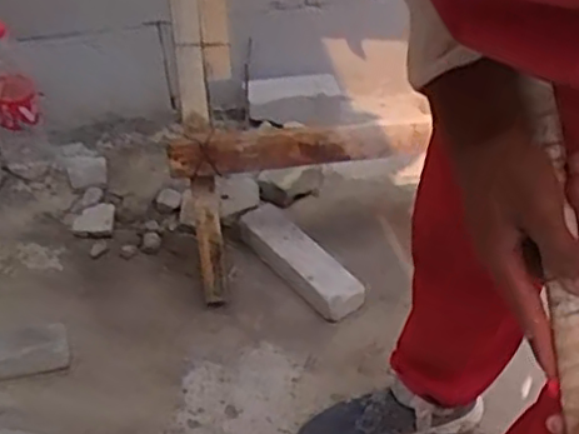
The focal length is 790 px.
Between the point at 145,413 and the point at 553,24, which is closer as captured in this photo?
the point at 553,24

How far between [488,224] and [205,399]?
0.796 metres

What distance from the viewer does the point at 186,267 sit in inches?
56.11

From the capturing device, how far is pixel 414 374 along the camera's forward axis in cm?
102.3

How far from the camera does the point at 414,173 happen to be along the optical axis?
1586 mm

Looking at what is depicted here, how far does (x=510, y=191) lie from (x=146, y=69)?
1.204 meters

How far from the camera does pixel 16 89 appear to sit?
145.1cm

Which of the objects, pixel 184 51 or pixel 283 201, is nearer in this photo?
pixel 184 51

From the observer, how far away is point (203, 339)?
4.237 feet

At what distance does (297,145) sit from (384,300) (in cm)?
32.3

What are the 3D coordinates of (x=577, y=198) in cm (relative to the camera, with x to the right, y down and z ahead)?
(18.3, -1.2, 49.4)

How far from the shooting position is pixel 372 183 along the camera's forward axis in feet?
5.194

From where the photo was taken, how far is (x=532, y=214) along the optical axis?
19.34 inches

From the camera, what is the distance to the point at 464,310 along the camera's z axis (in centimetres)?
92.8

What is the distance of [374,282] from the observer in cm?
141.5

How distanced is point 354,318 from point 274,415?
0.792 ft

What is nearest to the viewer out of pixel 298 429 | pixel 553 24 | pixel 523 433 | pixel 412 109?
pixel 553 24

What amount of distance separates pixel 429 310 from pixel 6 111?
2.889 ft

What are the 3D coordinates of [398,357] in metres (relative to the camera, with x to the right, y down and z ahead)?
(0.148, 0.190, 1.047)

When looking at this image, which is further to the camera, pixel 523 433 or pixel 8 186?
pixel 8 186

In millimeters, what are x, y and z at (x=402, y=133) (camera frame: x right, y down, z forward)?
(180, -129, 1261)

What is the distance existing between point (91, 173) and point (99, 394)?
20.81 inches

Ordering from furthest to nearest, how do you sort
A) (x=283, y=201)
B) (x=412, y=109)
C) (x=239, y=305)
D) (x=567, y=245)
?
(x=412, y=109) → (x=283, y=201) → (x=239, y=305) → (x=567, y=245)
